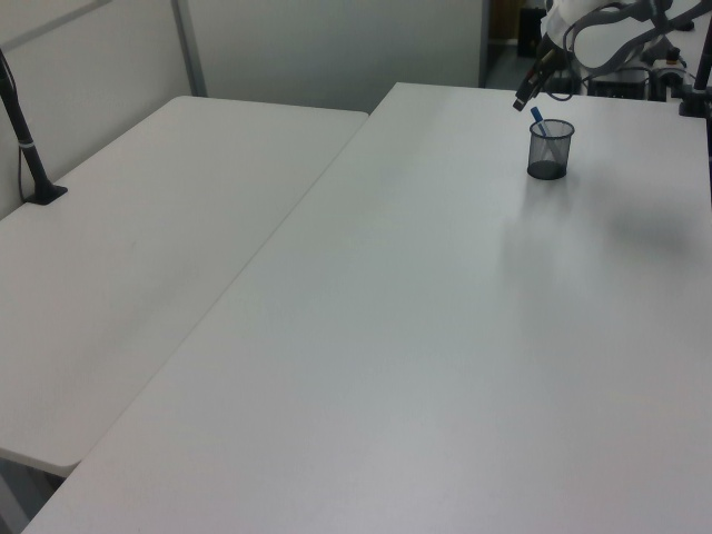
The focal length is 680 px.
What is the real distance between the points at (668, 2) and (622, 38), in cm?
8.2
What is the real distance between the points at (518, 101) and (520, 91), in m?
0.041
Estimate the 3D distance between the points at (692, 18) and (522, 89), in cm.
37.4
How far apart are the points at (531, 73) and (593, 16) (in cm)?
25.1
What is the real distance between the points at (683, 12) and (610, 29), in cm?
10.9
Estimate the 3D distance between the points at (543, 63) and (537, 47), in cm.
3.5
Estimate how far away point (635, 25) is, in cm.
103.1
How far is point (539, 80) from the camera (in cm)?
131.7
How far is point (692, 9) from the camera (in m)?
0.972
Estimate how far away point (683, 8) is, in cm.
97.8
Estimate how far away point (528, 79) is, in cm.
129.3
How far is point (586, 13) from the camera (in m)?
1.165
